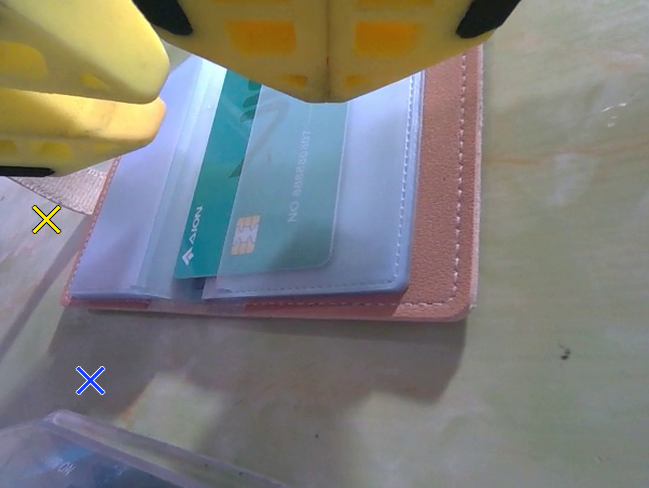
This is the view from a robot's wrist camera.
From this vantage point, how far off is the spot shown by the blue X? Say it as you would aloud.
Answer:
one hundred forty-six millimetres
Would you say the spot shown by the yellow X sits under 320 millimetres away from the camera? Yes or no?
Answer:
yes
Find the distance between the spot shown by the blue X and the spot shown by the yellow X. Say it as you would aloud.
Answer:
one hundred twenty-one millimetres
